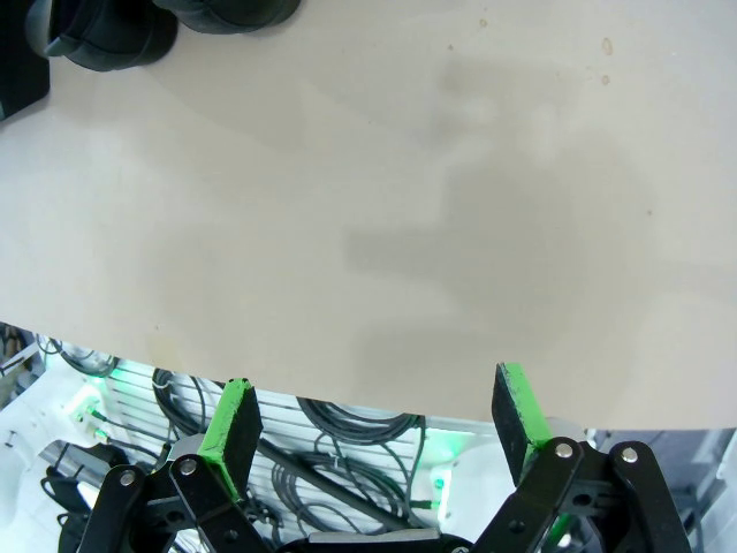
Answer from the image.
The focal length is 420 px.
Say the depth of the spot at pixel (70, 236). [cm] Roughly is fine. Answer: 37 cm
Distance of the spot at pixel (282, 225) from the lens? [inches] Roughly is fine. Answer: 12 in
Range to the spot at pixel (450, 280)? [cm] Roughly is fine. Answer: 28 cm
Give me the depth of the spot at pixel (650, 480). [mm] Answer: 70 mm
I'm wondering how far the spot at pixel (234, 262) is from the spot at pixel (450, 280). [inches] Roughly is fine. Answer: 7 in
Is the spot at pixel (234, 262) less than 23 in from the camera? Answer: yes
